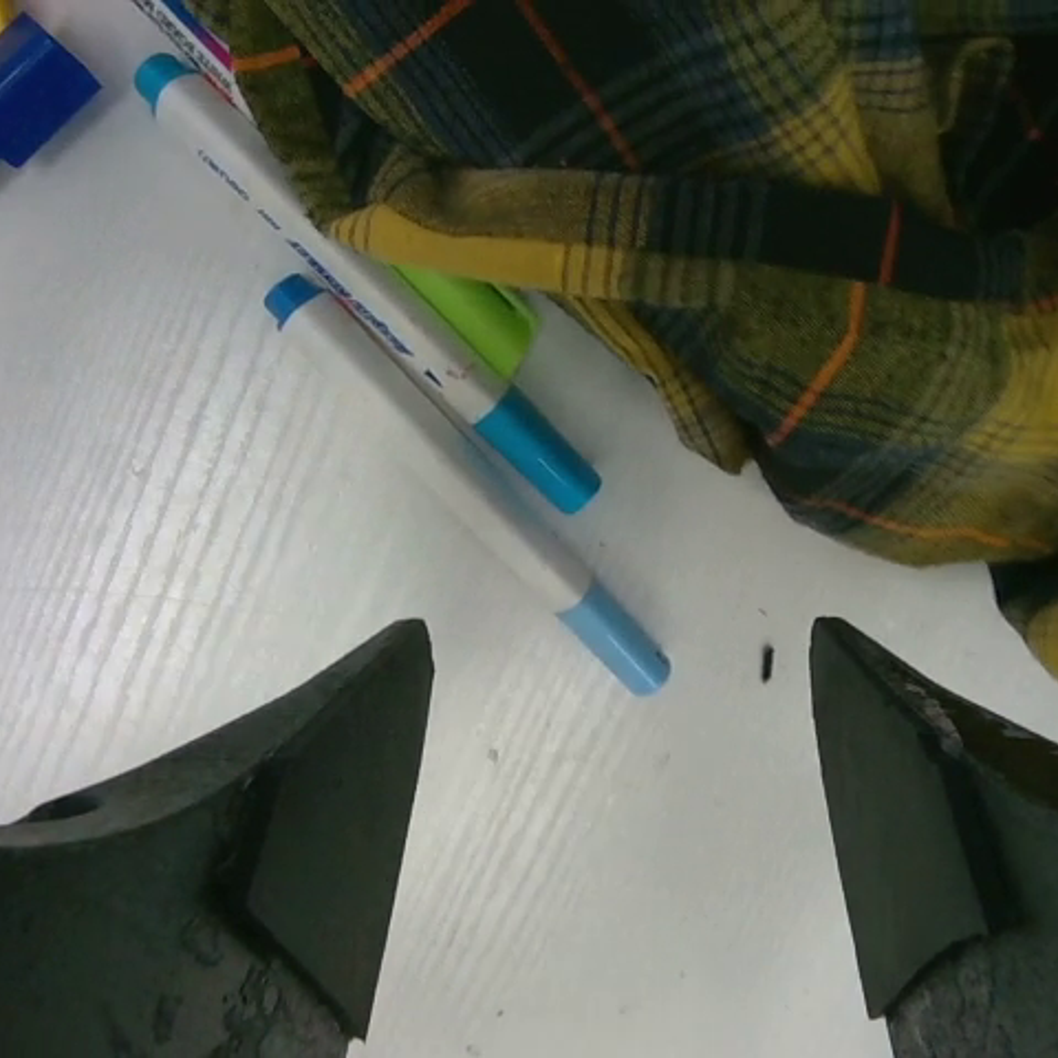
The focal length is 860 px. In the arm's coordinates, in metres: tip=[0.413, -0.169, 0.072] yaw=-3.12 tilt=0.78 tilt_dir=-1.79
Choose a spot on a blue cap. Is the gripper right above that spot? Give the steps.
Blue cap: pixel (600, 622)
Spot straight below the gripper: (570, 584)
Error right in the picture ~ 0.007 m
Error up in the picture ~ -0.009 m
Picture right, in the arm's axes = (cos(yaw), sin(yaw)) = (cos(-3.12), sin(-3.12)) = (-1.000, -0.022)
Picture up, in the arm's axes = (-sin(yaw), cos(yaw)) = (0.022, -1.000)
Move = error right * picture right + error up * picture up = 0.007 * (-1.000, -0.022) + (-0.009) * (0.022, -1.000) = (-0.007, 0.009) m
New position = tip + move = (0.413, -0.169) + (-0.007, 0.009) = (0.406, -0.160) m
Length of the move = sqrt((-0.007)**2 + 0.009**2) = 0.011 m
Lined up (within 0.02 m)? 0.011 < 0.02, so yes
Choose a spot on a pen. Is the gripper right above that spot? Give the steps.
Pen: pixel (437, 452)
Spot straight below the gripper: (570, 584)
Error right in the picture ~ -0.028 m
Error up in the picture ~ 0.031 m
Picture right, in the arm's axes = (cos(yaw), sin(yaw)) = (cos(-3.12), sin(-3.12)) = (-1.000, -0.022)
Picture up, in the arm's axes = (-sin(yaw), cos(yaw)) = (0.022, -1.000)
Move = error right * picture right + error up * picture up = -0.028 * (-1.000, -0.022) + 0.031 * (0.022, -1.000) = (0.029, -0.030) m
New position = tip + move = (0.413, -0.169) + (0.029, -0.030) = (0.442, -0.199) m
Length of the move = sqrt(0.029**2 + (-0.030)**2) = 0.042 m
Lined up (within 0.02 m)? 0.042 >= 0.02, so no
